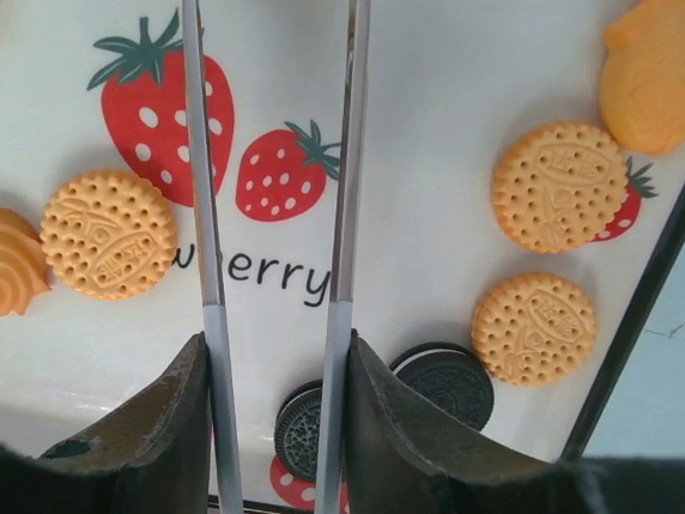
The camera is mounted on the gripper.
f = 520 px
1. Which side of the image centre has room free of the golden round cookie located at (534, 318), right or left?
left
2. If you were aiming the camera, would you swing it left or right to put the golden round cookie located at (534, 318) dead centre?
right
